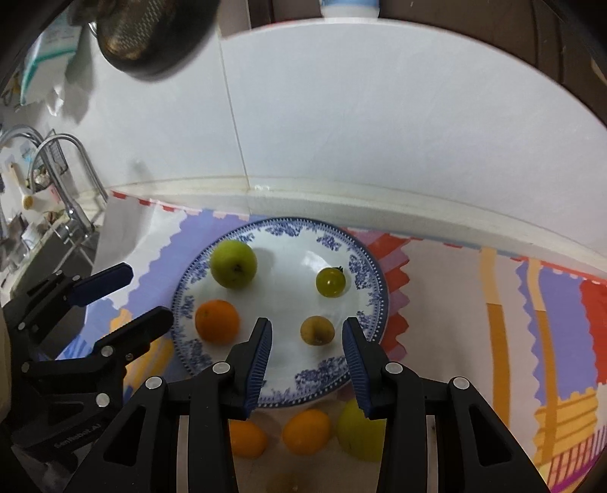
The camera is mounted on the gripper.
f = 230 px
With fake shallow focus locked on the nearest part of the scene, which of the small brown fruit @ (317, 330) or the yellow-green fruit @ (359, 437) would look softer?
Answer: the small brown fruit
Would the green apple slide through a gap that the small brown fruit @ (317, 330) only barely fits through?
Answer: no
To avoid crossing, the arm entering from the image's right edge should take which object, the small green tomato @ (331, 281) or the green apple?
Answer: the small green tomato
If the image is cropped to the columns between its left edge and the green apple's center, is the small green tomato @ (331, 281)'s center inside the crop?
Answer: no
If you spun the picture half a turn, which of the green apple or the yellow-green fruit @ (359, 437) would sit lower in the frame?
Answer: the green apple
